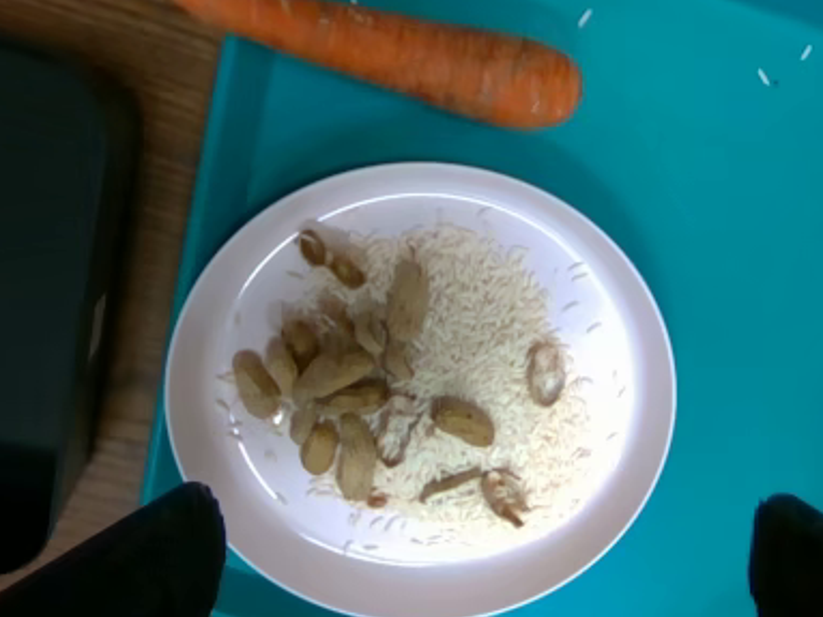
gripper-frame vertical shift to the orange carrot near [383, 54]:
0.039 m up
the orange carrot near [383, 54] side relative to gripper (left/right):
Left
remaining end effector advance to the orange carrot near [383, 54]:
0.151 m
